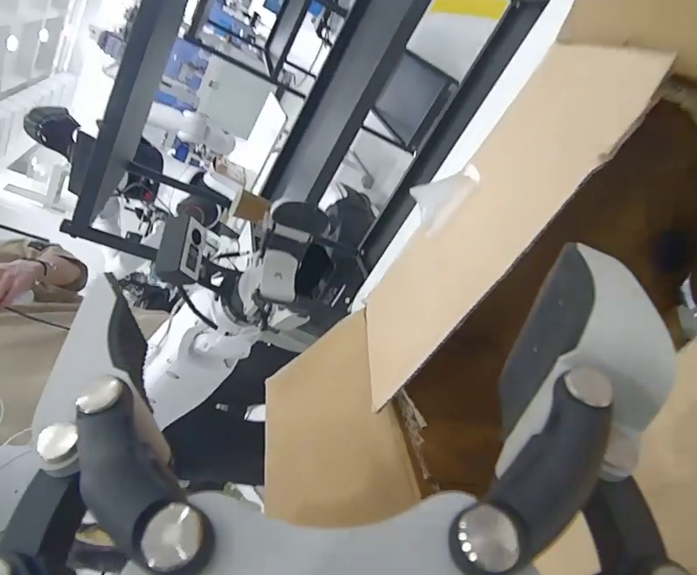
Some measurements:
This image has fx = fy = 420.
Comparing how far pixel [276, 414] and pixel [126, 60] are from the camera, the farther is pixel [126, 60].
Comparing how far pixel [106, 381] and pixel [446, 417] are from the camera, the farther is pixel [446, 417].
Comparing how far pixel [465, 207] and pixel [25, 376] are from the camera, the farther is pixel [25, 376].
